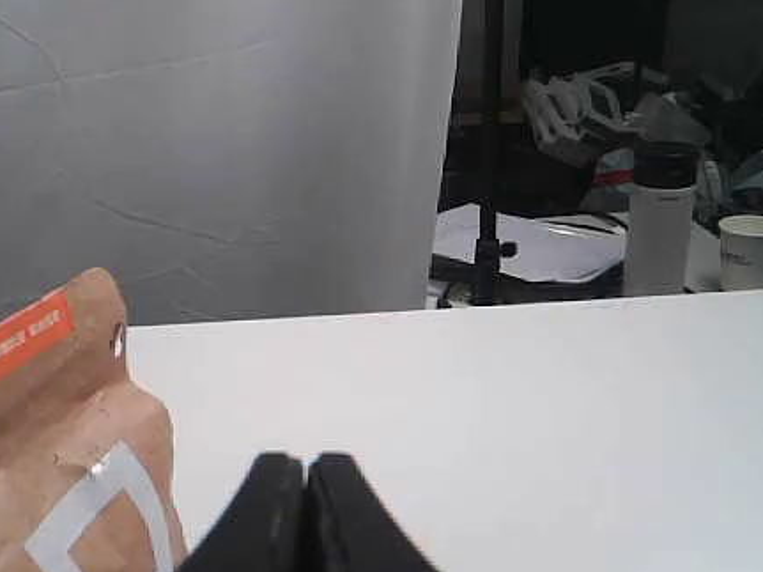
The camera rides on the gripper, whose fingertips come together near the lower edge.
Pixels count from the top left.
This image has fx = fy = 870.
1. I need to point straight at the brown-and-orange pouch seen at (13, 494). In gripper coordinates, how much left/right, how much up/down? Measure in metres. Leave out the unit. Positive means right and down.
(-0.096, 0.090)
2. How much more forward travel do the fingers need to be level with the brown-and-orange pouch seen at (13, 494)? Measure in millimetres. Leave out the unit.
162
